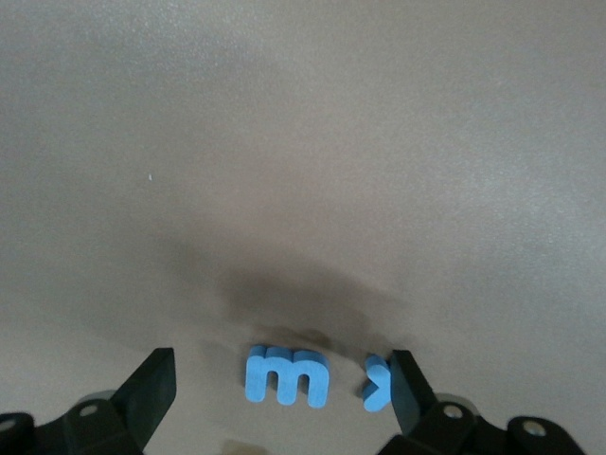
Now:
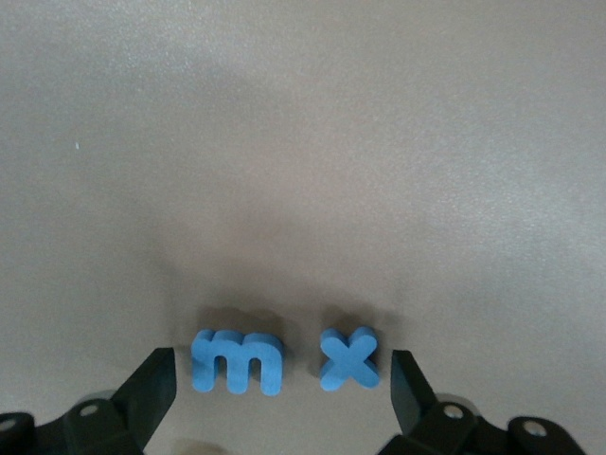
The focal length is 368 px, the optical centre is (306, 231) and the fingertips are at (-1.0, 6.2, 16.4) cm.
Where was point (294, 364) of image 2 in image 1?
[339, 381]
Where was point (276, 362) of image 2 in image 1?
[323, 379]
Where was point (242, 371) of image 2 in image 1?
[292, 385]
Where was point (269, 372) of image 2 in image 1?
[316, 387]
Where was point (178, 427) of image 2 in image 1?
[228, 429]
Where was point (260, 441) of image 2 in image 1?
[302, 446]
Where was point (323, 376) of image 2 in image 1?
[367, 398]
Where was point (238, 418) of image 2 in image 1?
[283, 425]
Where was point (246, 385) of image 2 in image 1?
[295, 398]
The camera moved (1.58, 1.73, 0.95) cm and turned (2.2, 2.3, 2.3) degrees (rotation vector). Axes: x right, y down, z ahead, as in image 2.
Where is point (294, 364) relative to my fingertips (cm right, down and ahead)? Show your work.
Same point in image 1: (339, 381)
Lens distortion: small
Corrected for the turn = (339, 381) rotated by (-2.2, -2.3, -2.3) degrees = (331, 396)
Shift in x = 331 - 294 = 37 px
Pixels from centre = 331 - 306 = 25 px
Depth = (focal length * move right - pixels from centre * move ahead) / shift = (368 * 1.58 - 25 * 0.95) / 37 = (581.44 - 23.75) / 37 = 557.69 / 37 = 15.1 cm
Right of the camera = (x - centre x) * depth / focal length = (294 - 306) * 15.1 / 368 = -0.5 cm
Down from the camera = (y - centre y) * depth / focal length = (364 - 231) * 15.1 / 368 = 5.5 cm
Offset = (right, down, depth) - fingertips = (-0.5, 5.5, 15.1) - (-1.0, 6.2, 16.4) = (0.5, -0.7, -1.3) cm
If I closed now, would that point be between the fingertips? yes
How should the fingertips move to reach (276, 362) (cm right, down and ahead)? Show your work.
Same point in image 1: (323, 379)
Lens distortion: small
Corrected for the turn = (323, 379) rotated by (-2.2, -2.3, -2.3) degrees = (315, 395)
Shift in x = 315 - 276 = 39 px
Pixels from centre = 315 - 306 = 9 px
Depth = (focal length * move right - pixels from centre * move ahead) / shift = (368 * 1.58 - 9 * 0.95) / 39 = (581.44 - 8.55) / 39 = 572.89 / 39 = 14.7 cm
Right of the camera = (x - centre x) * depth / focal length = (276 - 306) * 14.7 / 368 = -1.2 cm
Down from the camera = (y - centre y) * depth / focal length = (362 - 231) * 14.7 / 368 = 5.2 cm
Offset = (right, down, depth) - fingertips = (-1.2, 5.2, 14.7) - (-1.0, 6.2, 16.4) = (-0.2, -1.0, -1.7) cm
If I closed now, would that point be between the fingertips? maybe
